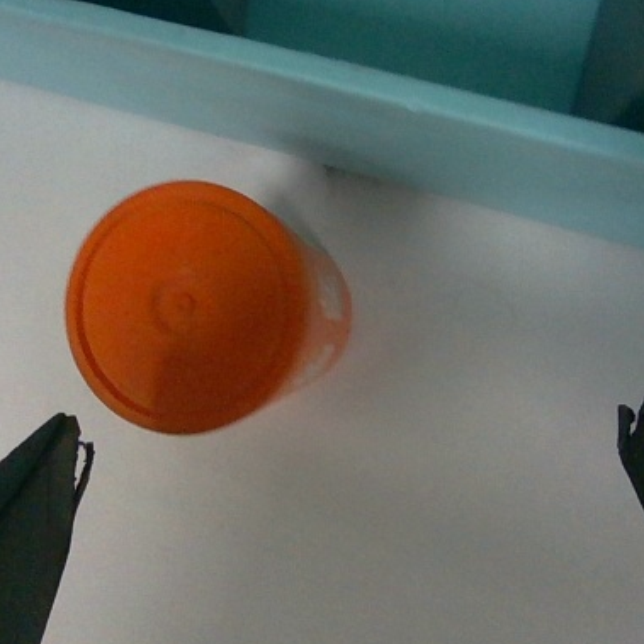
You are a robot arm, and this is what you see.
**Question:** teleop here, will the orange can fit between the pads at 2 centimeters open?
**Answer:** No.

**Question:** What distance separates the orange can from the camera? (Unit: centimetres) No need to be exact. Just the number.
**Answer:** 12

